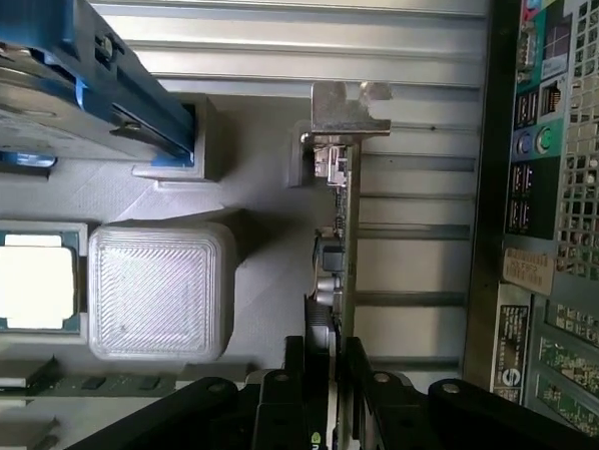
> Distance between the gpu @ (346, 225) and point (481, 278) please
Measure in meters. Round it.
0.12m
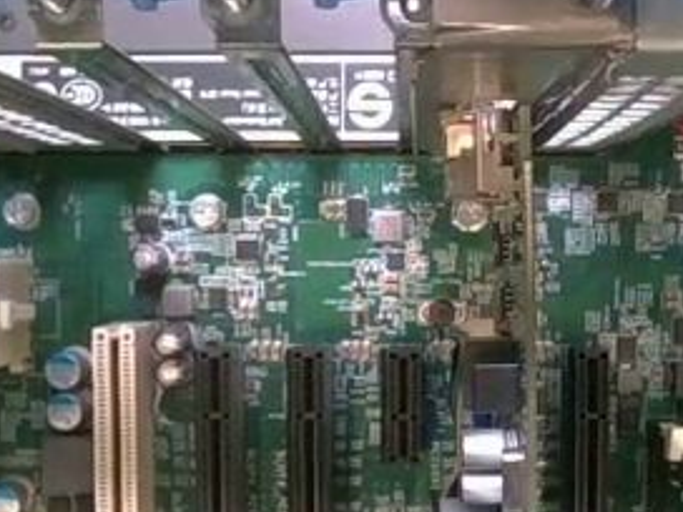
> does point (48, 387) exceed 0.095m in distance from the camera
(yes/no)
Yes
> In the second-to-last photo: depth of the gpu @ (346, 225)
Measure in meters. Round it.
0.14m
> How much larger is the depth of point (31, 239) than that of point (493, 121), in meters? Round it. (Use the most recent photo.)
0.06m
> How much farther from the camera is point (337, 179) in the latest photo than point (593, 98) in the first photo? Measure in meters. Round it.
0.07m
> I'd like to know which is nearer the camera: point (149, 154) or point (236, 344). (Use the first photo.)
Point (149, 154)
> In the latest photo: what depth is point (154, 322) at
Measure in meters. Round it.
0.22m
